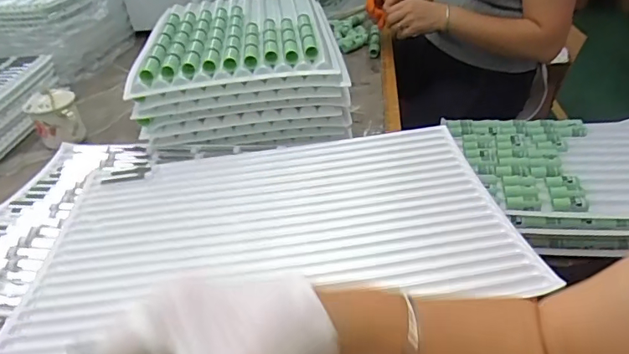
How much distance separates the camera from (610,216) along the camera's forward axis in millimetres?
774

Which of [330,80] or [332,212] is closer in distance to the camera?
[332,212]

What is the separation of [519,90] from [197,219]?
94.8 centimetres

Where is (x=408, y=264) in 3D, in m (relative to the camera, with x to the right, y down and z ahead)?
(0.093, 0.086, 0.461)

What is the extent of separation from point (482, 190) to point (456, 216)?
0.189ft

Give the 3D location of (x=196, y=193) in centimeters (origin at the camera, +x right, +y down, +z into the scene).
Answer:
(-14.9, 2.1, 60.0)

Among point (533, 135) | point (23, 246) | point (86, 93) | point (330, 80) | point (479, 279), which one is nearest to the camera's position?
point (479, 279)

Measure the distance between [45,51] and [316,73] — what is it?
75.7cm

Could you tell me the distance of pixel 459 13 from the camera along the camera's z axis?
101.6 cm

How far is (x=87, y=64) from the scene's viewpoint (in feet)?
3.87

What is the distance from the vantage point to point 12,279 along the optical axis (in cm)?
50.5

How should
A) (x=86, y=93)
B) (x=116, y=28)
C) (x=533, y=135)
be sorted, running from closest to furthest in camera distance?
1. (x=533, y=135)
2. (x=86, y=93)
3. (x=116, y=28)

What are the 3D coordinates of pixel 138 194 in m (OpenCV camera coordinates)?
(-0.223, 0.022, 0.605)

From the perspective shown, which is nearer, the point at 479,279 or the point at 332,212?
the point at 479,279

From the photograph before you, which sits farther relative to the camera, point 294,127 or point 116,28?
point 116,28

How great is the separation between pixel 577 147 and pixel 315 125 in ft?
1.90

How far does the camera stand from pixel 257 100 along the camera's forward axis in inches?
27.04

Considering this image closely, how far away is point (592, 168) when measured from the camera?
0.88 metres

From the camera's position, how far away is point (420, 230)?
19.86 inches

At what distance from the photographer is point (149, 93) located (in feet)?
2.20

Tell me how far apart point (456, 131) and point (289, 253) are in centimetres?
64.7

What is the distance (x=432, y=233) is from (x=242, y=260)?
0.20 meters

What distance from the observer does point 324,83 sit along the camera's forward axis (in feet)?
2.23
